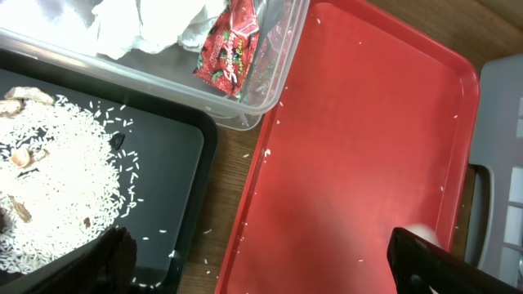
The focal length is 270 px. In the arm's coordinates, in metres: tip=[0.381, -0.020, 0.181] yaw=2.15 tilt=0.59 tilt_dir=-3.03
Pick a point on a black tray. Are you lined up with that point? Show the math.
Black tray: at (173, 137)
Where the gripper would land: (209, 191)
Error right in the image: about -0.037 m
Error up in the image: about 0.055 m
Image right, in the arm's axes = (cos(yaw), sin(yaw)) = (cos(2.15), sin(2.15)) = (-0.547, 0.837)
Image up, in the arm's axes = (-sin(yaw), cos(yaw)) = (-0.837, -0.547)
Move = error right * image right + error up * image up = -0.037 * (-0.547, 0.837) + 0.055 * (-0.837, -0.547) = (-0.026, -0.061) m
Goal = tip + move = (0.381, -0.020) + (-0.026, -0.061) = (0.355, -0.081) m
Distance to move = sqrt((-0.026)^2 + (-0.061)^2) = 0.066 m
Lined up (within 0.02 m)? 0.066 >= 0.02, so no
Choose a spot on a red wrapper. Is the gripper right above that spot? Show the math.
Red wrapper: at (231, 42)
Where the gripper would land: (209, 191)
Error right in the image: about 0.017 m
Error up in the image: about 0.155 m
Image right, in the arm's axes = (cos(yaw), sin(yaw)) = (cos(2.15), sin(2.15)) = (-0.547, 0.837)
Image up, in the arm's axes = (-sin(yaw), cos(yaw)) = (-0.837, -0.547)
Move = error right * image right + error up * image up = 0.017 * (-0.547, 0.837) + 0.155 * (-0.837, -0.547) = (-0.139, -0.071) m
Goal = tip + move = (0.381, -0.020) + (-0.139, -0.071) = (0.242, -0.091) m
Distance to move = sqrt((-0.139)^2 + (-0.071)^2) = 0.156 m
Lined up (within 0.02 m)? 0.156 >= 0.02, so no
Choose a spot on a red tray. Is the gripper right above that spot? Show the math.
Red tray: at (358, 175)
Where the gripper would land: (209, 191)
Error right in the image: about 0.183 m
Error up in the image: about 0.015 m
Image right, in the arm's axes = (cos(yaw), sin(yaw)) = (cos(2.15), sin(2.15)) = (-0.547, 0.837)
Image up, in the arm's axes = (-sin(yaw), cos(yaw)) = (-0.837, -0.547)
Move = error right * image right + error up * image up = 0.183 * (-0.547, 0.837) + 0.015 * (-0.837, -0.547) = (-0.113, 0.145) m
Goal = tip + move = (0.381, -0.020) + (-0.113, 0.145) = (0.268, 0.125) m
Distance to move = sqrt((-0.113)^2 + 0.145^2) = 0.184 m
Lined up (within 0.02 m)? 0.184 >= 0.02, so no
